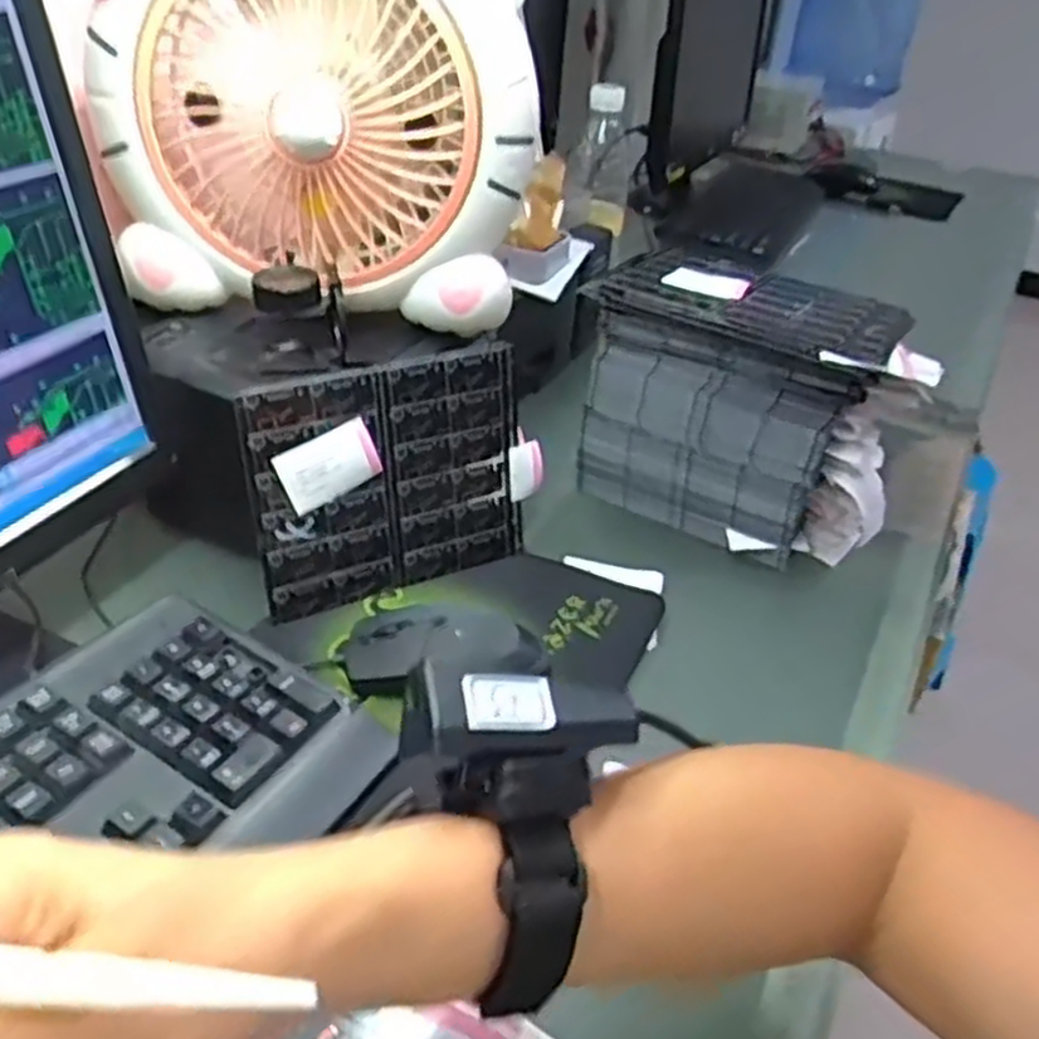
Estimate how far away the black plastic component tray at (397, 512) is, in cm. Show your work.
Edge pixels: (249, 491), (518, 437)
Physical span ≈ 16.8 cm
Span in the image = sqrt((518 - 249)^2 + (491 - 437)^2) = 274 px
Focal length ≈ 910 px
Depth = focal length * physical span / span in the image = 910 * 16.8 / 274 = 55.8 cm
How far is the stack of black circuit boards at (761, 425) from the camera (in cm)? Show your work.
Edge pixels: (586, 287), (935, 387)
Physical span ≈ 26.5 cm
Span in the image = sqrt((935 - 586)^2 + (387 - 287)^2) = 363 px
Depth = focal length * physical span / span in the image = 910 * 26.5 / 363 = 66.4 cm
